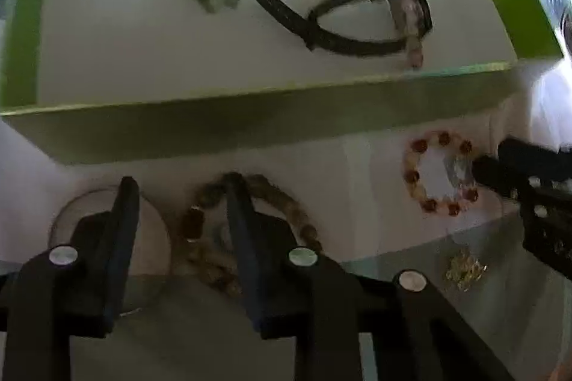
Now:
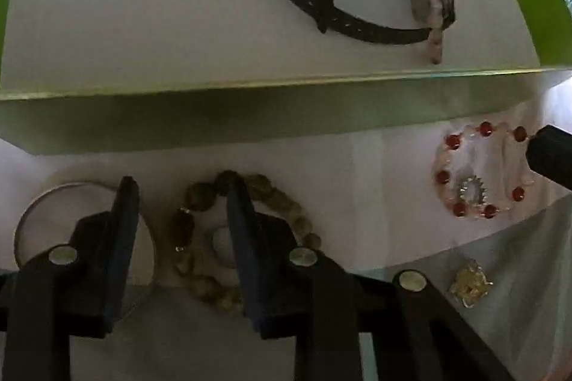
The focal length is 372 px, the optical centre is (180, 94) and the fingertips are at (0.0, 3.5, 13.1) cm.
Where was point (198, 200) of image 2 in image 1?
[206, 199]
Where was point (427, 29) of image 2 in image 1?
[404, 40]
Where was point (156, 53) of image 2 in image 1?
[166, 75]
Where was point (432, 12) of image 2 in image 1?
[407, 25]
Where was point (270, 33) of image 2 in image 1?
[264, 54]
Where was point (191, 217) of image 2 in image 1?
[201, 213]
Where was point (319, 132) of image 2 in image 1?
[314, 136]
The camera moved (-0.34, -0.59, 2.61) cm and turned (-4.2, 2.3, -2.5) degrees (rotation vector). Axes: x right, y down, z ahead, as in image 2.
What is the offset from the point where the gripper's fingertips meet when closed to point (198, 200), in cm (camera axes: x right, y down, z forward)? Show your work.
Same point in image 1: (206, 199)
Lens distortion: small
Corrected for the turn = (206, 199) rotated by (4.2, -2.3, 2.5) degrees = (187, 171)
Parallax in y = 171 − 200 = -29 px
Pixels from centre = 171 − 94 = 77 px
Depth = (focal length × move down − pixels from centre × move ahead) / parallax = (372 × (-0.59) − 77 × 2.61) / (-29) = (-219.48 − 200.97) / (-29) = -420.45 / (-29) = 14.5 cm
Right of the camera = (x − centre x) × depth / focal length = (198 − 180) × 14.5 / 372 = 0.7 cm
Down from the camera = (y − centre y) × depth / focal length = (200 − 94) × 14.5 / 372 = 4.1 cm
Offset = (right, down, depth) − fingertips = (0.7, 4.1, 14.5) − (0.0, 3.5, 13.1) = (0.7, 0.6, 1.4) cm
If I closed now, would that point be between the fingertips? maybe
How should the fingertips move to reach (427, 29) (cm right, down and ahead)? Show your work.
Same point in image 1: (404, 40)
Lens distortion: too large to triangulate
Depth ≈ 14.8 cm
Right of the camera ≈ 11.9 cm
Down from the camera ≈ -3.2 cm
Offset = (right, down, depth) − fingertips = (11.9, -3.2, 14.8) − (0.0, 3.5, 13.1) = (11.9, -6.7, 1.7) cm
If I closed now, would that point be between the fingertips? no
